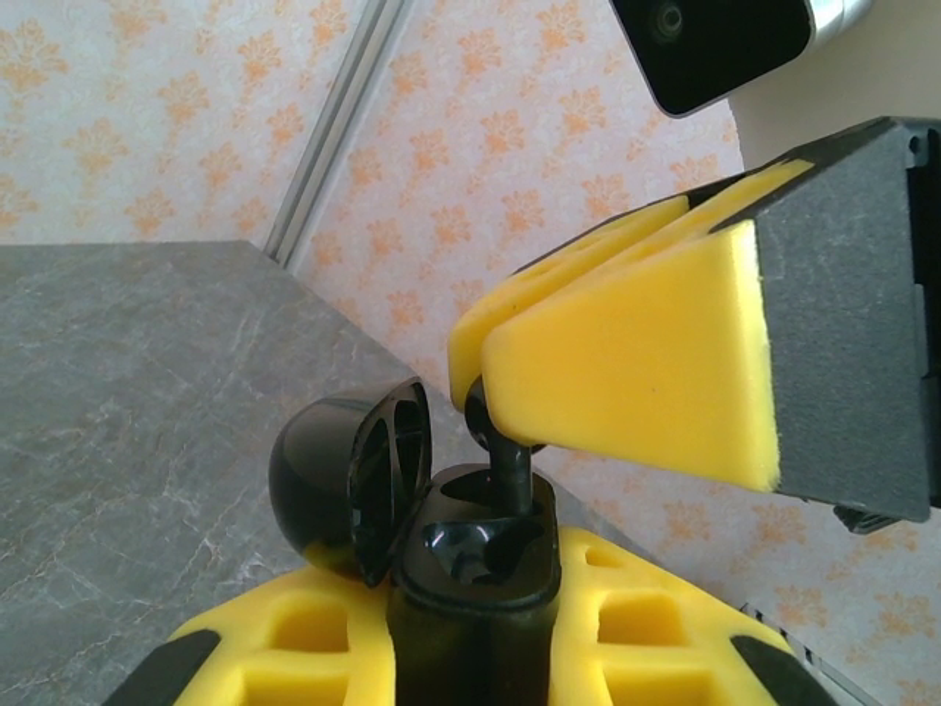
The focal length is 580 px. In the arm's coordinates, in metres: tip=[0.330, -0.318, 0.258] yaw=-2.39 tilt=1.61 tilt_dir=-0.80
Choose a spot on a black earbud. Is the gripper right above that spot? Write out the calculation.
Black earbud: at (510, 461)
Spot straight below the gripper: (470, 568)
Gap right in the picture ≈ -0.004 m
Gap up in the picture ≈ 0.001 m
Picture right, in the arm's axes = (cos(yaw), sin(yaw)) = (cos(-2.39), sin(-2.39)) = (-0.731, -0.683)
Picture up, in the arm's axes = (-sin(yaw), cos(yaw)) = (0.683, -0.731)
Move = gap right × picture right + gap up × picture up = -0.004 × (-0.731, -0.683) + 0.001 × (0.683, -0.731) = (0.004, 0.002) m
Goal = tip + move = (0.330, -0.318) + (0.004, 0.002) = (0.334, -0.316) m
Distance to move = √(0.004² + 0.002²) = 0.004 m
Lined up (within 0.02 m)? 0.004 < 0.02, so yes
